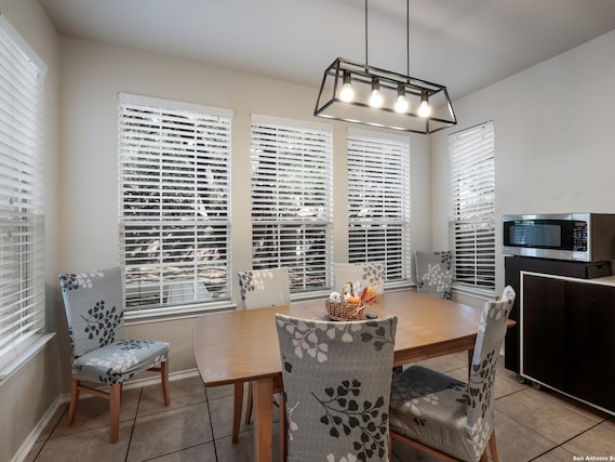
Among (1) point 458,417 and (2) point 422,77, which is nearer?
(1) point 458,417

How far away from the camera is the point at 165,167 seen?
116 inches

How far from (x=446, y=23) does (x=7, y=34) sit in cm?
287

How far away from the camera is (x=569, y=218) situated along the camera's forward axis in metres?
2.40

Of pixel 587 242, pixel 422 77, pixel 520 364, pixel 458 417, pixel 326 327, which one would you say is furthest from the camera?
pixel 422 77

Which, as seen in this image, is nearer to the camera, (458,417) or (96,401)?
(458,417)

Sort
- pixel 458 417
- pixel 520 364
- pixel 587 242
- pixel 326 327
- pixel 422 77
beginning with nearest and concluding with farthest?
pixel 326 327, pixel 458 417, pixel 587 242, pixel 520 364, pixel 422 77

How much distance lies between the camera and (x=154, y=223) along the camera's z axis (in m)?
2.92

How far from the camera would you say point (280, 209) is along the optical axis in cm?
343

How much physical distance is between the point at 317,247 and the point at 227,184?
1.19 m

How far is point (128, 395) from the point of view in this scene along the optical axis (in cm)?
274

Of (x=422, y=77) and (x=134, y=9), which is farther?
(x=422, y=77)

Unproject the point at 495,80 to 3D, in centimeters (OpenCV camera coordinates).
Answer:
(200, -160, 333)

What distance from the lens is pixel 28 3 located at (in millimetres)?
2159

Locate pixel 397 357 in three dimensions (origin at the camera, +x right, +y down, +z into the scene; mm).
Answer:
(449, 630, 1580)

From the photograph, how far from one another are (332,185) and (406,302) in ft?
5.51

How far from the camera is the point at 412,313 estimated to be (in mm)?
2160

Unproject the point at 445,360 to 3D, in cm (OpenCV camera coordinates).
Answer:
(144, 135, 328)

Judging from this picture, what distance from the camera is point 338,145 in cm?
369

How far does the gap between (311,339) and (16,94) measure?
7.91 feet

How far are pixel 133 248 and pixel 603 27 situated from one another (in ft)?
14.0

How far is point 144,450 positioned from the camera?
2065 millimetres

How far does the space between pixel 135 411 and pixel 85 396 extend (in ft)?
1.69
